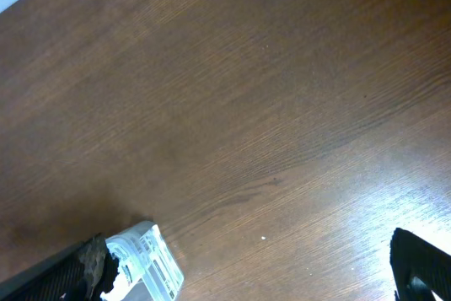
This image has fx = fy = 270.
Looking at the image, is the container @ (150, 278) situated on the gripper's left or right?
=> Hmm, left.
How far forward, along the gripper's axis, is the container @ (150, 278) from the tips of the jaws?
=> Around 6.1in to go.
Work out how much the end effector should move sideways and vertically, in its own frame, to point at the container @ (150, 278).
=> Move the gripper 4.1in to the left and 7.9in down.
